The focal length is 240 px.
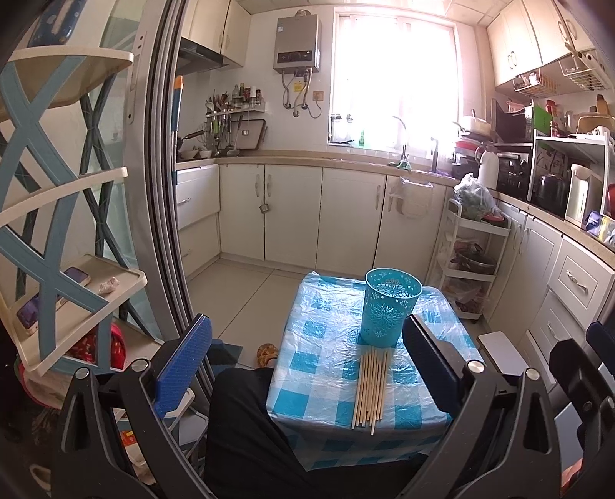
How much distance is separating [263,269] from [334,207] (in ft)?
2.195

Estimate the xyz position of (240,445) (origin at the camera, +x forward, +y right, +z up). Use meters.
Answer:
(0.263, -0.102, -0.308)

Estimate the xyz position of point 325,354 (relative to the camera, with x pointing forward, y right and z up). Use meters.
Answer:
(0.488, 0.044, -0.234)

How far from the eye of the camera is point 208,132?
1.753m

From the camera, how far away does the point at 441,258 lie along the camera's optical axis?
3.770 feet

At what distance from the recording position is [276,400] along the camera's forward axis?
36.2 cm

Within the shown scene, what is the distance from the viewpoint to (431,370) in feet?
0.245

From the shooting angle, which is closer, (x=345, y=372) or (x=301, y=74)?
(x=345, y=372)

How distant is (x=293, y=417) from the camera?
13.06 inches

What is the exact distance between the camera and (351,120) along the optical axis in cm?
166.9

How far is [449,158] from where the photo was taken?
5.105ft

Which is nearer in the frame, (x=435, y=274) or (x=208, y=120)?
(x=435, y=274)

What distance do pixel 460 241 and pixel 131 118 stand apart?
1.497 meters

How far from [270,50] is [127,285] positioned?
84.59 inches

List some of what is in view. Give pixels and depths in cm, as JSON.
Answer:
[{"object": "turquoise perforated holder cup", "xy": [390, 305], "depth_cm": 45.0}, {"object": "blue checked cloth", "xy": [323, 384], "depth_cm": 40.8}, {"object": "white trolley", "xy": [473, 261], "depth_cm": 100.7}]

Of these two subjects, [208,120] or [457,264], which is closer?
[457,264]

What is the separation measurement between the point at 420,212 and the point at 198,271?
145.7cm

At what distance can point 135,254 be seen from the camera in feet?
1.265
